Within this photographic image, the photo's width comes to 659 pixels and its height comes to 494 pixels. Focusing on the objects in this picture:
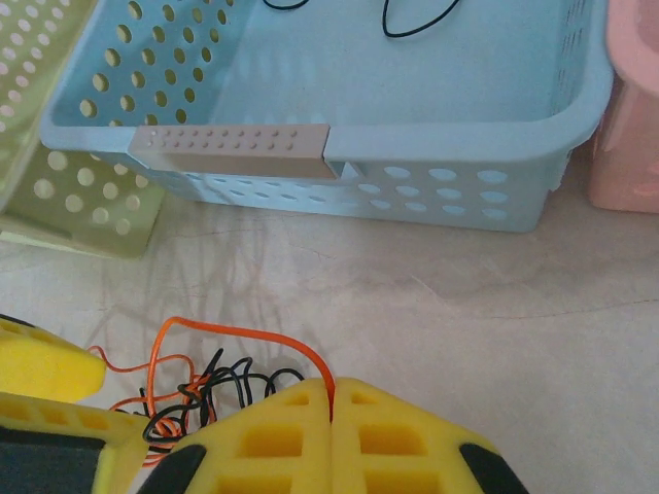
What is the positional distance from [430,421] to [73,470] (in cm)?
9.3

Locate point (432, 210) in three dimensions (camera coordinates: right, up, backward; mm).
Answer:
(42, 15, -158)

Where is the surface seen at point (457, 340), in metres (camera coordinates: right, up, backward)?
(0.052, -0.036, -0.159)

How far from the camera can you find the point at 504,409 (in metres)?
0.145

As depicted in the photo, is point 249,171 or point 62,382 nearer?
point 249,171

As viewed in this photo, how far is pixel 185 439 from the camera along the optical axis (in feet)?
0.219

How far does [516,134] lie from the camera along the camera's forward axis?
0.090 metres

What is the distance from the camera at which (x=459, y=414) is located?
150mm

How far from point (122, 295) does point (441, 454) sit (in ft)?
0.744

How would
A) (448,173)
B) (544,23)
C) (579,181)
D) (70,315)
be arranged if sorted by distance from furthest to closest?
(70,315), (544,23), (579,181), (448,173)

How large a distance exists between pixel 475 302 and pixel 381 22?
0.548ft

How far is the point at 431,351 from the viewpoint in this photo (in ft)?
0.529

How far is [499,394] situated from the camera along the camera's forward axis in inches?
5.79

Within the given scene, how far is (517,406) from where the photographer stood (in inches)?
5.66

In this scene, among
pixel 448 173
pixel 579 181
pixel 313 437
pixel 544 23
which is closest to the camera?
pixel 313 437

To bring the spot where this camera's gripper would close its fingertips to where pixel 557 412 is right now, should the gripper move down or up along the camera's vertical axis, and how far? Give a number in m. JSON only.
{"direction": "down", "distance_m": 0.022}

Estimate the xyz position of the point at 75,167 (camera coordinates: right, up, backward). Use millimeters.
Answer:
(-120, 39, -194)

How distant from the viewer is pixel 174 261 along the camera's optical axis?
232mm

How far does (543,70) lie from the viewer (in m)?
0.180

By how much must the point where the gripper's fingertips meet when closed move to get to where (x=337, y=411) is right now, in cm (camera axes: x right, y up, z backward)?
(0.1, 0.5, 1.8)

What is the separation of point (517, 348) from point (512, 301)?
18 mm

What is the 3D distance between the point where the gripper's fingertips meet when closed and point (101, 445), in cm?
6.8

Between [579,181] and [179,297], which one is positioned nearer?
[579,181]

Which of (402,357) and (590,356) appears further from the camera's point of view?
(402,357)

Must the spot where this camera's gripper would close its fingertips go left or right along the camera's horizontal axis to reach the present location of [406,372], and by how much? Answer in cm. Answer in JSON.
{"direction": "right", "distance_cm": 3.1}

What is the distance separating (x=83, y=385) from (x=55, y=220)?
7.7 centimetres

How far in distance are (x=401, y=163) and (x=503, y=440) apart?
107mm
